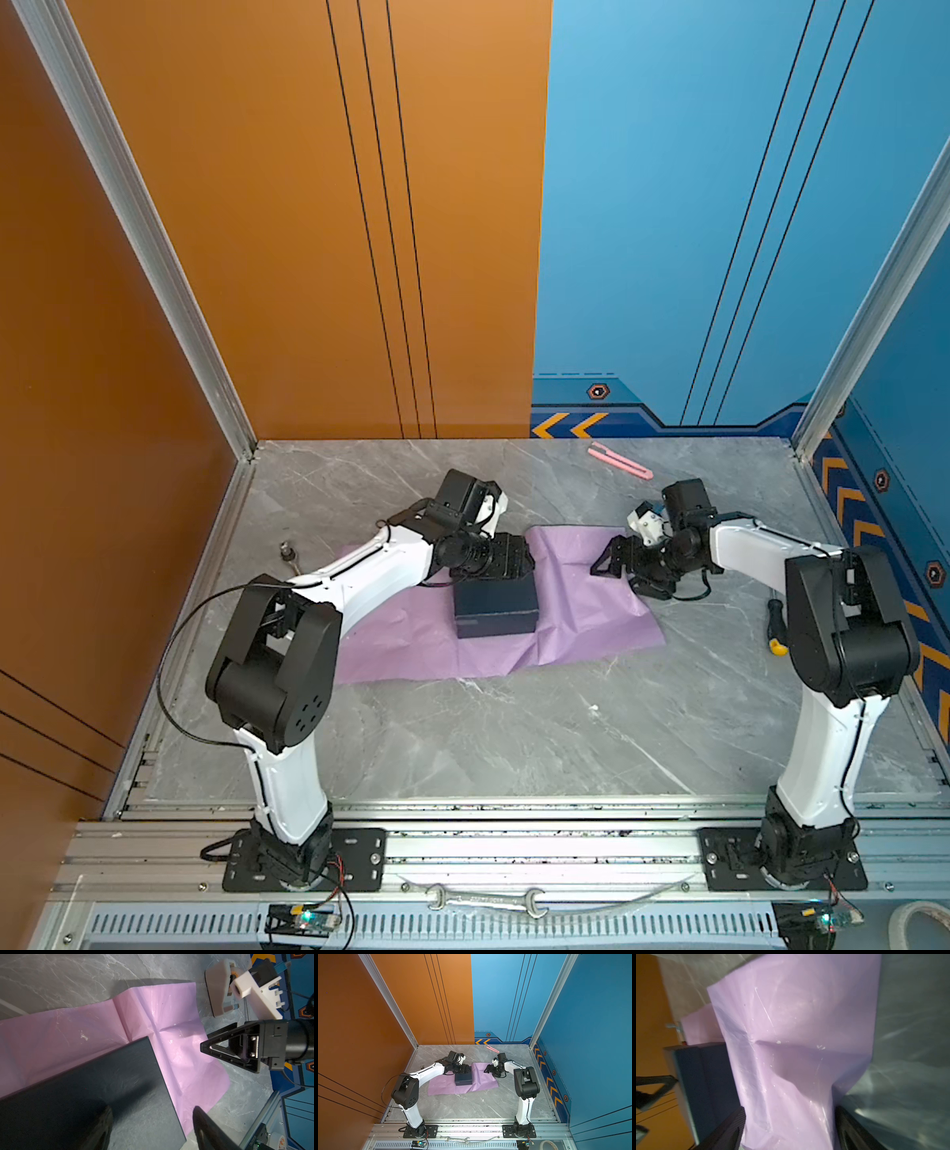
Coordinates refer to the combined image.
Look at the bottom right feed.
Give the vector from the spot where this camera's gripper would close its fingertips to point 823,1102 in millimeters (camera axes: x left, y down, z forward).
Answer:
(-32, -4, 7)

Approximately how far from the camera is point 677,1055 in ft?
0.445

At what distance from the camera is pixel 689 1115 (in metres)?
0.147

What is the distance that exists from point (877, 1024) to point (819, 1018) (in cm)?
3.8

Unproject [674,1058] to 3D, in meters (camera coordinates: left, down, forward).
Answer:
(0.140, 0.010, 0.134)

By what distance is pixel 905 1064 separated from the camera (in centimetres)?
6.5

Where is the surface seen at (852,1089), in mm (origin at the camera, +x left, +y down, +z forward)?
(-50, 30, 86)

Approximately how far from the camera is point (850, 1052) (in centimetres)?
8.2

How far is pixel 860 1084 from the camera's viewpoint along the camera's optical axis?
0.082 m

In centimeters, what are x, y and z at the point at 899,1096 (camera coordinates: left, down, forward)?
(-7.0, 2.8, 7.0)

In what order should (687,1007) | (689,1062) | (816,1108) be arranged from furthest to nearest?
(687,1007), (689,1062), (816,1108)

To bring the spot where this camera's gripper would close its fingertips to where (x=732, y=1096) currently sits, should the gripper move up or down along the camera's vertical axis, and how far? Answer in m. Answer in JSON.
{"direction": "down", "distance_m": 0.027}

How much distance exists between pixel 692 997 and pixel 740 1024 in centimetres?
25.1

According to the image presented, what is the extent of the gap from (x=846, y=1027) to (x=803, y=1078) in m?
0.059

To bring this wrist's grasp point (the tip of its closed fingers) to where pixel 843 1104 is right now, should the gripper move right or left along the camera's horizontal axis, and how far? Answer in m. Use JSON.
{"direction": "right", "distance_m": 0.047}

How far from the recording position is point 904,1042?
0.209ft

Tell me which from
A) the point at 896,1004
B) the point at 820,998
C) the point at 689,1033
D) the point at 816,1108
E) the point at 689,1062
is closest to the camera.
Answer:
the point at 896,1004

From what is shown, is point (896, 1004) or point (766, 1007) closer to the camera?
point (896, 1004)

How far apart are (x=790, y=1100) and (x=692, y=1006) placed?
1.131ft

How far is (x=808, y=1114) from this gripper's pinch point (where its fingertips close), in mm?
32

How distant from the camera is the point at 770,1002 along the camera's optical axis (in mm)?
103

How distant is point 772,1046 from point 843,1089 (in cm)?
7.7

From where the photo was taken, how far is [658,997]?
0.487 metres

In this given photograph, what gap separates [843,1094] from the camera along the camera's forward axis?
91 mm

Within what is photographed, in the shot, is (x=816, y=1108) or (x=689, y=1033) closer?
(x=816, y=1108)

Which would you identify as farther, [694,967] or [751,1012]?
[694,967]

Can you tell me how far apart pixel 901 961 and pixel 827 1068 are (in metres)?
0.074
